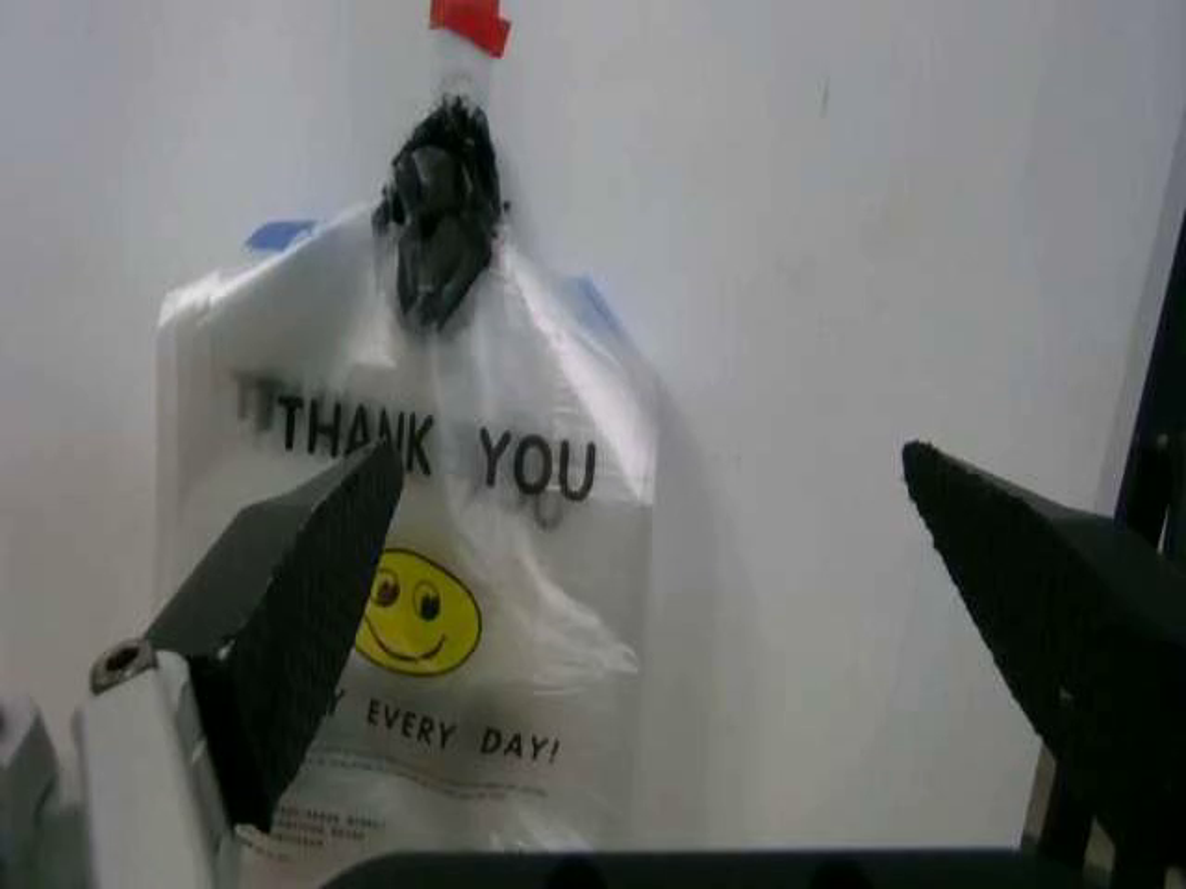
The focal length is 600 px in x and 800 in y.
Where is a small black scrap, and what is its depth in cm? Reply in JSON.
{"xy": [441, 199], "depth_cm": 40.1}
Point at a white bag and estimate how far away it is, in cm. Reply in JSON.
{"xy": [479, 723], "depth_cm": 41.2}
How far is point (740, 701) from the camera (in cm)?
46.3
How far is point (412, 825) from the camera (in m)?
0.420
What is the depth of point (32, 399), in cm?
46.7
